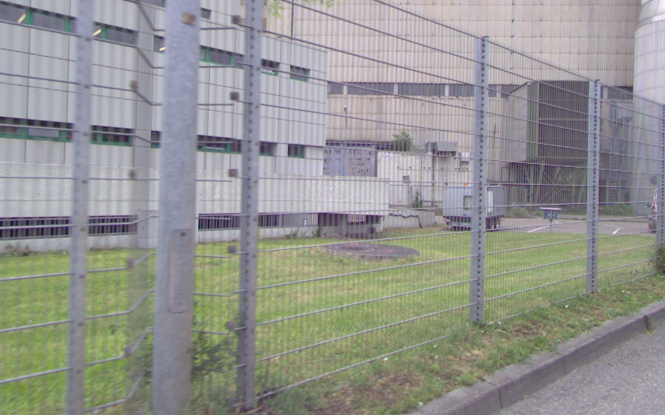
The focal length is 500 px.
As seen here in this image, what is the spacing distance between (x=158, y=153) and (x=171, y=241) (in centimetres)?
592

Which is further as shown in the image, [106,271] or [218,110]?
[218,110]

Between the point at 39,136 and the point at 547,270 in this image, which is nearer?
the point at 547,270

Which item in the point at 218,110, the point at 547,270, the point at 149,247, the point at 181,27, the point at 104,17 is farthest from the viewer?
the point at 218,110

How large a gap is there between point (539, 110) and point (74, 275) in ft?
130

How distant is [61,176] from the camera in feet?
6.88

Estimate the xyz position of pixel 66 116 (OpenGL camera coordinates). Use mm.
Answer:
(-10276, 3370, -18717)

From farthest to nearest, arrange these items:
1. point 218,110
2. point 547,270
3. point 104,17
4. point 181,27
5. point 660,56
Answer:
point 660,56 > point 218,110 > point 547,270 > point 181,27 > point 104,17

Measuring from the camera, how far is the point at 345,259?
34.0 feet

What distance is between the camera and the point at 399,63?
11.6 ft

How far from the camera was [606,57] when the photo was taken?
1913 inches

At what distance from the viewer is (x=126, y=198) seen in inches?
631

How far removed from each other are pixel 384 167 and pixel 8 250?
3490cm

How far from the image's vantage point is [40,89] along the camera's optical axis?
18070mm

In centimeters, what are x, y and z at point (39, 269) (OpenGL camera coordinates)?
(-643, -131, -1079)

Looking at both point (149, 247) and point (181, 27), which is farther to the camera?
point (149, 247)

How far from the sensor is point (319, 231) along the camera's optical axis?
71.5 ft

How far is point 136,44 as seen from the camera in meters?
2.26

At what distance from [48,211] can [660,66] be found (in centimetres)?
4552

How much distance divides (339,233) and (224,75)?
9009mm

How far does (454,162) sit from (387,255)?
3640 cm

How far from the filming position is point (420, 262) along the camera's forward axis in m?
10.5

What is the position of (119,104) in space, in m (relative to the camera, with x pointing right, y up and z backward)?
(-8.79, 4.07, -20.13)
